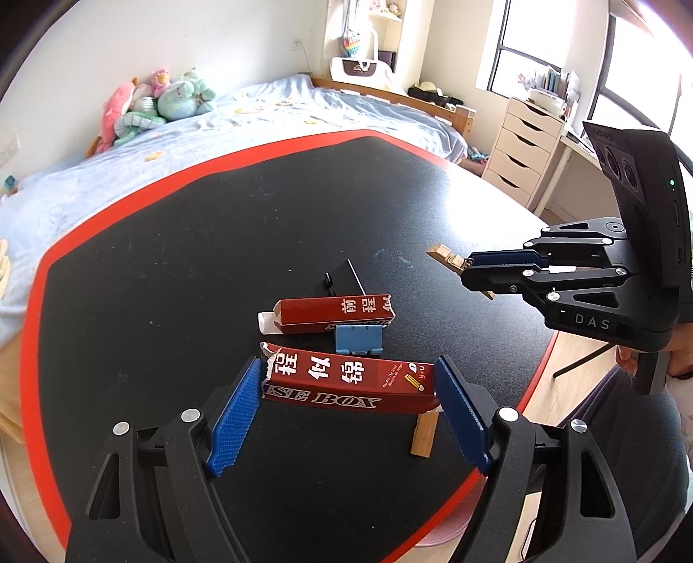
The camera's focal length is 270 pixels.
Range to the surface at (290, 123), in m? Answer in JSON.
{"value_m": 0.722}
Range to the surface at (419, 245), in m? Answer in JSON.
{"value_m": 0.264}
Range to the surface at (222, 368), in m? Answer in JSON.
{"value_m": 0.161}
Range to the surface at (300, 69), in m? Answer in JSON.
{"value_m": 1.193}
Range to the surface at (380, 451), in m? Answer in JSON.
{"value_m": 0.139}
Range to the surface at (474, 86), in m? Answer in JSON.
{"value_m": 1.453}
